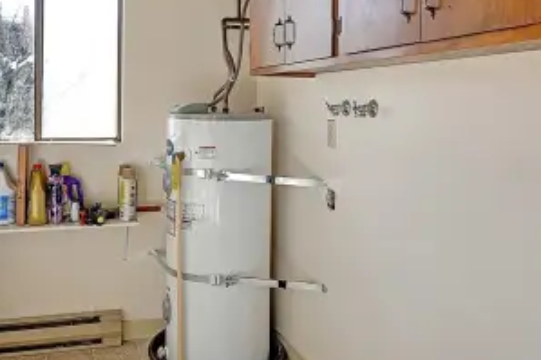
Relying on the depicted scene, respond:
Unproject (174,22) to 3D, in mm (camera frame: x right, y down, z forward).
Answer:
(-576, -941, 3089)

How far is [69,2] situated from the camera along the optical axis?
2931 mm

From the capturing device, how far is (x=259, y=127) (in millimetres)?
2741

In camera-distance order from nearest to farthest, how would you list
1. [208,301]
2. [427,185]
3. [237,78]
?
[427,185], [208,301], [237,78]

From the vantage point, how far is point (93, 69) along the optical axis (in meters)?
3.04

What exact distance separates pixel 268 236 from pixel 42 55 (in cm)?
162

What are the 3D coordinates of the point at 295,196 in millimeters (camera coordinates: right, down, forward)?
(120, 73, 2919)

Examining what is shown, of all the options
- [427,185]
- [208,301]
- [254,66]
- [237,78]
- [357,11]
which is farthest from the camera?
[237,78]

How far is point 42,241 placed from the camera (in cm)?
302

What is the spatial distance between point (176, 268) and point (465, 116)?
64.2 inches

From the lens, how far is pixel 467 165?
174cm

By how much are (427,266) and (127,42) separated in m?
2.01

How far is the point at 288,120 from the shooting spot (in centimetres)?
293

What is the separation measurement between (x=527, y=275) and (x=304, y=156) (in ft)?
4.47

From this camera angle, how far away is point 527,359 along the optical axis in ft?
5.30

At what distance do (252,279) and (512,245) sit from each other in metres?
1.47

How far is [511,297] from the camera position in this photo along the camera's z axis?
1.64 meters

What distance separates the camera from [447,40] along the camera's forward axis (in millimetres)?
1219

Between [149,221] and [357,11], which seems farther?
[149,221]

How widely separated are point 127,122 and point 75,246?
78cm

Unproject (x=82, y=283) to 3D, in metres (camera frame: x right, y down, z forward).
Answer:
(-1.10, 0.59, 3.14)

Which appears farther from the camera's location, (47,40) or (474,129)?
(47,40)

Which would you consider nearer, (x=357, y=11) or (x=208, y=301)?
(x=357, y=11)
